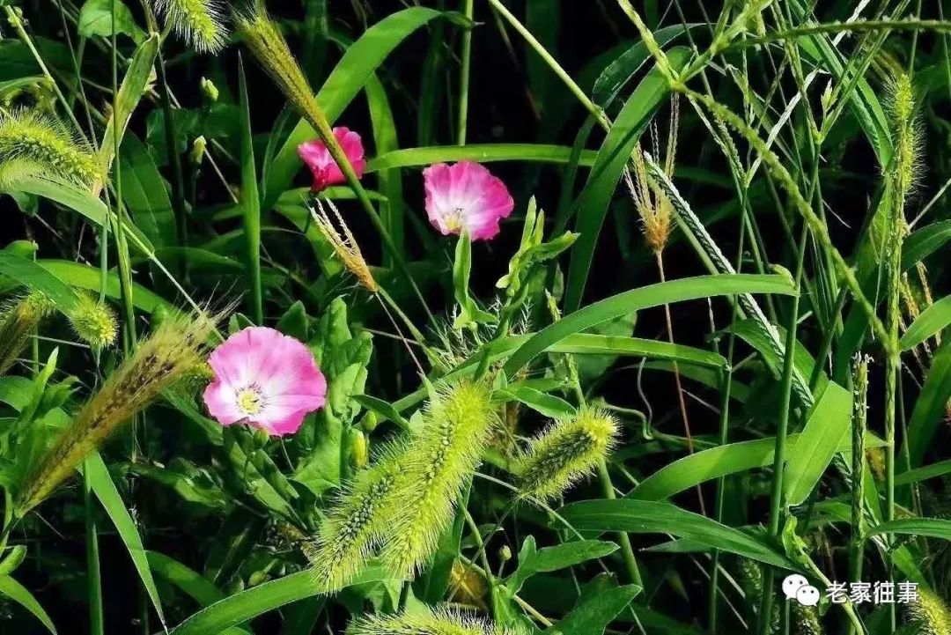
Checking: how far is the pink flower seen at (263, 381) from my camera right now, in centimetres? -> Around 57.9 cm.
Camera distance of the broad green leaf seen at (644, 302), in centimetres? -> Around 56.9 cm.
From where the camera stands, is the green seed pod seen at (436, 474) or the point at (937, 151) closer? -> The green seed pod seen at (436, 474).
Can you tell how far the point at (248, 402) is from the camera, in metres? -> Around 0.581 m.
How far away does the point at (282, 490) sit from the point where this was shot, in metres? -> Around 0.571 m.
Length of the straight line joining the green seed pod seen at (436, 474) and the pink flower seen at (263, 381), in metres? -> Around 0.113 m.
